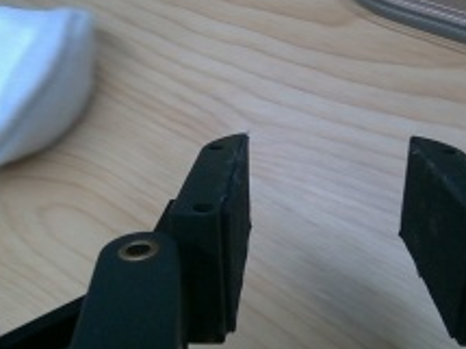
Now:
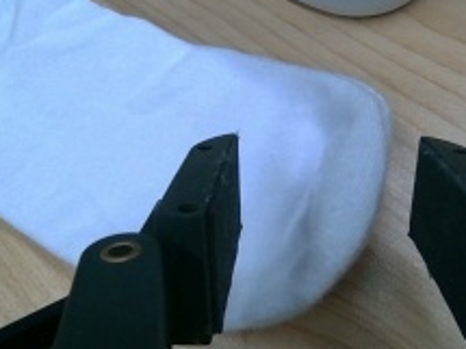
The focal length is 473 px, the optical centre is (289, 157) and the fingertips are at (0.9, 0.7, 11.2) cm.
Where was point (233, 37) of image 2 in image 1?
[18, 3]
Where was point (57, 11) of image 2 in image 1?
out of view
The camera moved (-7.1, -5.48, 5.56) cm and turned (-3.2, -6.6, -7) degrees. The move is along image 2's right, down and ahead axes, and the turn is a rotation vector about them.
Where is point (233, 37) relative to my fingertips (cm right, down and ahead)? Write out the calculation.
Same point in image 1: (18, 3)
Lens distortion: small
Without the rotation = (18, 3) rotated by (3.2, 6.6, 7) degrees = (102, -45)
Disparity in x = 102 - 233 = -131 px
Pixels from centre = 102 - 289 = -187 px
Depth = (focal length · move right - pixels from centre · move ahead) / disparity = (473 · (-7.1) - (-187) · 5.56) / (-131) = (-3358.3 - (-1039.72)) / (-131) = -2318.58 / (-131) = 17.7 cm
Right of the camera = (x - centre x) · depth / focal length = (233 - 289) · 17.7 / 473 = -2.1 cm
Down from the camera = (y - centre y) · depth / focal length = (37 - 157) · 17.7 / 473 = -4.5 cm
Offset = (right, down, depth) - fingertips = (-2.1, -4.5, 17.7) - (0.9, 0.7, 11.2) = (-3.0, -5.2, 6.5) cm
Is that point where the fingertips would close? no
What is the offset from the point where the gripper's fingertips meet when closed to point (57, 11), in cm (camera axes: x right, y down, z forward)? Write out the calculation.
Same point in image 1: out of view, so can't triangulate
Depth by eye ≈ 18.1 cm
Right of the camera = (x - centre x) · depth / focal length = (57 - 289) · 18.1 / 473 = -8.9 cm
Down from the camera = (y - centre y) · depth / focal length = (11 - 157) · 18.1 / 473 = -5.6 cm
Offset = (right, down, depth) - fingertips = (-8.9, -5.6, 18.1) - (0.9, 0.7, 11.2) = (-9.8, -6.3, 6.9) cm
Is that point where the fingertips would close? no
